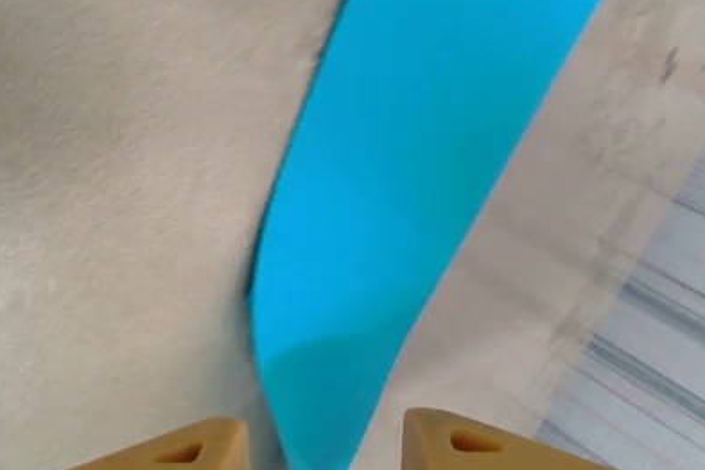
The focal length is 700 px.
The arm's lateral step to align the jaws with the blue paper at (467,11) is 3.5cm to the right.
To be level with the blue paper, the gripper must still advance 9.9cm.
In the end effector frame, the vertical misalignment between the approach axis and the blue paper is 3.6cm up.
